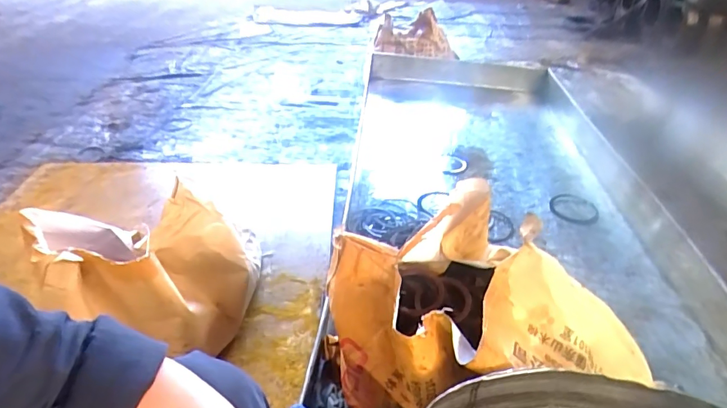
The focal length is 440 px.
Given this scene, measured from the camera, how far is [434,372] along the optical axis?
507 mm

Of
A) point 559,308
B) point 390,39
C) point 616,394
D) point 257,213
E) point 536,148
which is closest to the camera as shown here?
point 616,394

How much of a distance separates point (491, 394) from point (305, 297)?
1.981ft

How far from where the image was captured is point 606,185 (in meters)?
1.155

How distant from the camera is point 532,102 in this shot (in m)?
1.565

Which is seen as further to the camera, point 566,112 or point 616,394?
point 566,112

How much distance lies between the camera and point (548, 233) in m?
1.027

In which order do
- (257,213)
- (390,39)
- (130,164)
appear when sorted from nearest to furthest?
(130,164), (257,213), (390,39)

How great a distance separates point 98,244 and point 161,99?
4.465 ft

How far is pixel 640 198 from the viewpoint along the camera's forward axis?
103.3 centimetres

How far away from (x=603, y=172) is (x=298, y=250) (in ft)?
2.761

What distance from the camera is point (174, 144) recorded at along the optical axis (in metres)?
1.677

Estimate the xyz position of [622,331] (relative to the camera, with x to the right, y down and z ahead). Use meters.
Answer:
(0.381, 0.189, 0.652)

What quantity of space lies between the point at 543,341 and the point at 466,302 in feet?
0.438

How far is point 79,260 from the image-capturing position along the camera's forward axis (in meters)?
0.768

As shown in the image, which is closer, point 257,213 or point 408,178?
point 408,178

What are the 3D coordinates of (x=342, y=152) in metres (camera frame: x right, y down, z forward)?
(-0.074, -0.182, 1.559)

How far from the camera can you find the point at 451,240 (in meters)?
0.716

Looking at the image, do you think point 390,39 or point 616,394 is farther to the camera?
point 390,39

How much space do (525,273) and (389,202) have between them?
21.21 inches

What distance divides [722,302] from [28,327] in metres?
0.966

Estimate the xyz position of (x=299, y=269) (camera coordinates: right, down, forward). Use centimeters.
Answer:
(-16.3, 16.6, 111.6)

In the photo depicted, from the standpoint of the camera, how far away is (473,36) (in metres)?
2.393
